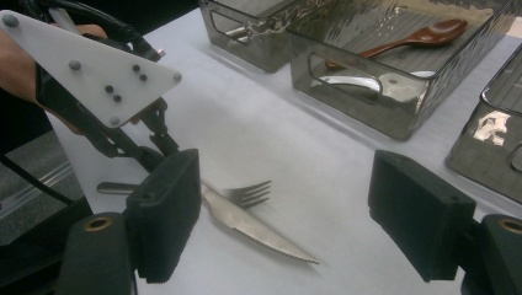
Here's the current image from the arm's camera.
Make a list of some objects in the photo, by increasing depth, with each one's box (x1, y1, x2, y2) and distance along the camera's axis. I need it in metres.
transparent gray plastic bin: [446, 45, 522, 203], 0.197 m
transparent gray plastic bin: [288, 0, 521, 140], 0.228 m
silver metal fork: [97, 181, 271, 209], 0.246 m
brown wooden spoon: [325, 18, 468, 70], 0.329 m
transparent gray plastic bin: [199, 0, 330, 73], 0.331 m

